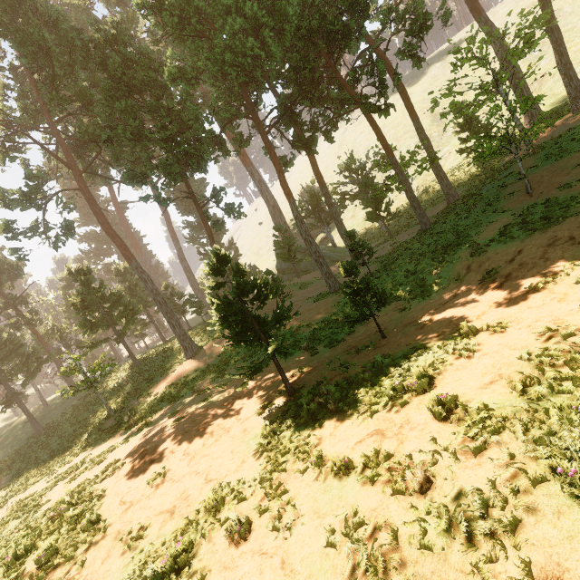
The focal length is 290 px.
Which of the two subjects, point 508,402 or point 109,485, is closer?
point 508,402

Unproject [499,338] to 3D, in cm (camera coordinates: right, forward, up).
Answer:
(556, 768, -128)

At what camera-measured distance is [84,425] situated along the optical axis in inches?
895

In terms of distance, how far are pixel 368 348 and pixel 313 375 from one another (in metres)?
2.54

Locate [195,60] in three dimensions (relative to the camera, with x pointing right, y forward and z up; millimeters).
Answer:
(-6103, 18688, 14804)

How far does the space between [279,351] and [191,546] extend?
5.41m

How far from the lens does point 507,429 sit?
5121 millimetres

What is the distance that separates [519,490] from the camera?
423 cm

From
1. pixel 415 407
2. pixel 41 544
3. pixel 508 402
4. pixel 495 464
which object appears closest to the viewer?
pixel 495 464

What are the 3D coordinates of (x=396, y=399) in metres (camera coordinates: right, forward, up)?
(2.78, 7.58, -2.85)

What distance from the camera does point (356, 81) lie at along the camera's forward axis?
18906mm

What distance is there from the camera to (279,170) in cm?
2164

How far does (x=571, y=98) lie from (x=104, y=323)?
41.7 metres

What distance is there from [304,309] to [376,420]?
50.0 ft

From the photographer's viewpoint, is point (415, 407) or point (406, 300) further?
point (406, 300)

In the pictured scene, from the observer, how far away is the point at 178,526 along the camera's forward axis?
723 centimetres

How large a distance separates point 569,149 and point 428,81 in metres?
54.6

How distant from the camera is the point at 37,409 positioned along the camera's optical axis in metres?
34.6

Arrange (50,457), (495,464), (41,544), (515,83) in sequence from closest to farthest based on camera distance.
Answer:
(495,464), (41,544), (50,457), (515,83)

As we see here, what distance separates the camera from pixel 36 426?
27.3 meters

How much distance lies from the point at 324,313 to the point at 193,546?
48.5ft

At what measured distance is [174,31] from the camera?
17.7 meters

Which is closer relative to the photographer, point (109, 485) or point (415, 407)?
point (415, 407)
